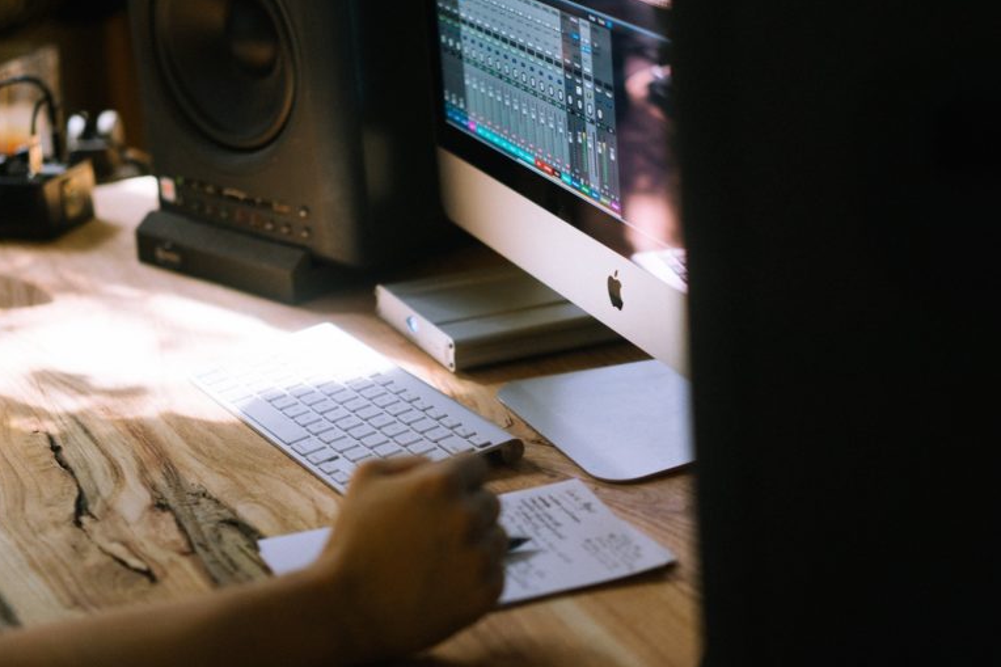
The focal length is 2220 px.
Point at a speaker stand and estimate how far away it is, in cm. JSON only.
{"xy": [236, 258], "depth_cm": 212.3}
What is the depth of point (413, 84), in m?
2.056
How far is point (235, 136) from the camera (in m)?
2.167
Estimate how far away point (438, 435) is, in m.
1.728
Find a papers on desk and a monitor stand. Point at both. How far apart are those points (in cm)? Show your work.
Papers on desk: at (549, 552), depth ≈ 157.1 cm
Monitor stand: at (611, 418), depth ≈ 176.0 cm
Gap across the image ≈ 11.0 cm
Depth gap = 176.0 - 157.1 = 18.9 cm
Distance = √(gap across the image² + depth gap²) = √(11.0² + 18.9²) = 21.9 cm
